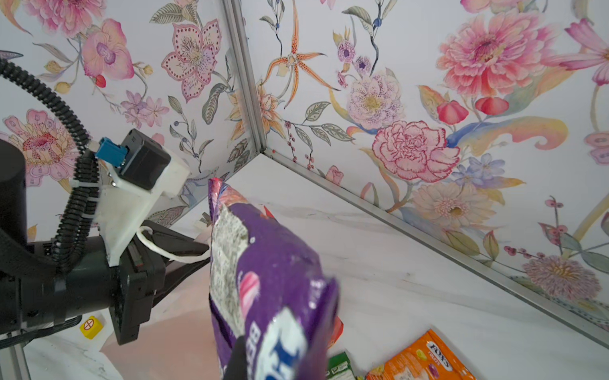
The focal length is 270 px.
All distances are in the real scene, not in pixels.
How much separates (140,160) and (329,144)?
54.5cm

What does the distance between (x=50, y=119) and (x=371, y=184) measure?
656 mm

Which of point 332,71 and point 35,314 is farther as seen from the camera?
point 332,71

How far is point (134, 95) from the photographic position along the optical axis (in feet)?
1.711

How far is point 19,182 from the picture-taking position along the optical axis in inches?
5.05

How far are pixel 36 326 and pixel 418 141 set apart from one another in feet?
1.881

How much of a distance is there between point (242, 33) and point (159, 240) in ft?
1.864

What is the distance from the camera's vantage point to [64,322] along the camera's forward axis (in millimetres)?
176

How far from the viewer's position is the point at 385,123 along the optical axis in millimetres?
559

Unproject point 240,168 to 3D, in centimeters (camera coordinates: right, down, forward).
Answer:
(-21.2, -6.5, 85.5)

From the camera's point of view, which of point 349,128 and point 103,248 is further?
point 349,128

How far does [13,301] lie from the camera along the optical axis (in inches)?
5.64

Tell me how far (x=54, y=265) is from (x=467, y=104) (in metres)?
0.537

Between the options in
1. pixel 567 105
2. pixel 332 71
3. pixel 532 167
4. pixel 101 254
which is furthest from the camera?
pixel 332 71

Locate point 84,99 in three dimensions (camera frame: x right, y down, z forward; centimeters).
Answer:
(-40.8, -15.6, 45.6)

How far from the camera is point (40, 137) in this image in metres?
0.424

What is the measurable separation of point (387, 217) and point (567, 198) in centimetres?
29.4

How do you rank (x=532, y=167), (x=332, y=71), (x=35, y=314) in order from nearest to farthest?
(x=35, y=314) → (x=532, y=167) → (x=332, y=71)

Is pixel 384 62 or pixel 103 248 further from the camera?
pixel 384 62

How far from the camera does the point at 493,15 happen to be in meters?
0.378

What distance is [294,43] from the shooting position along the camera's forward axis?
1.897ft

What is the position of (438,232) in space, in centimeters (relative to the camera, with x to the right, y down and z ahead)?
(28.5, 8.8, 62.1)

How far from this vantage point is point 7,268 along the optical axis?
0.412 feet
